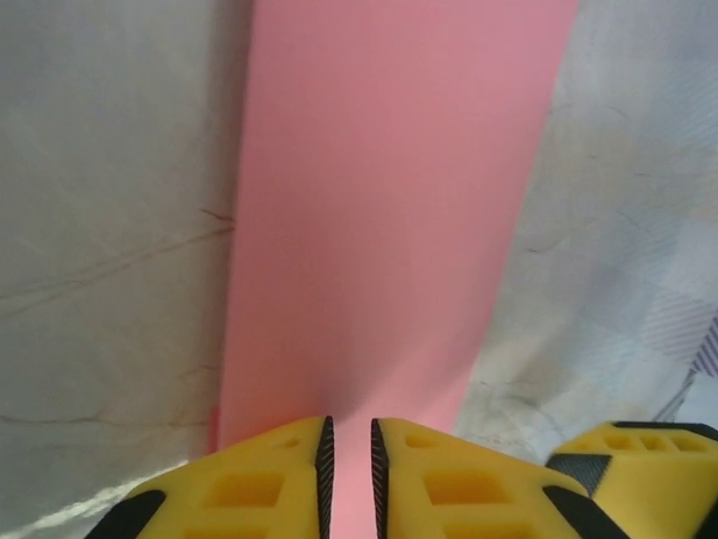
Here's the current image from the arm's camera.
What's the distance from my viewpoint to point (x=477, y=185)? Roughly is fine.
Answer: 120 millimeters
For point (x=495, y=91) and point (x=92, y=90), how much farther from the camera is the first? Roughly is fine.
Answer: 53 millimeters
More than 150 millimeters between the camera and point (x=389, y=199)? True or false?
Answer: False
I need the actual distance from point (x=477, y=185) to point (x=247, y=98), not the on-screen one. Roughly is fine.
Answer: 69 millimeters
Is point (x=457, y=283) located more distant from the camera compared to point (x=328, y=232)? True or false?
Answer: True
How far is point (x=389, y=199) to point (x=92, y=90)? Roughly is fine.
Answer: 60 millimeters
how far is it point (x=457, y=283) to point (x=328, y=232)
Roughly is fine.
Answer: 54 millimeters
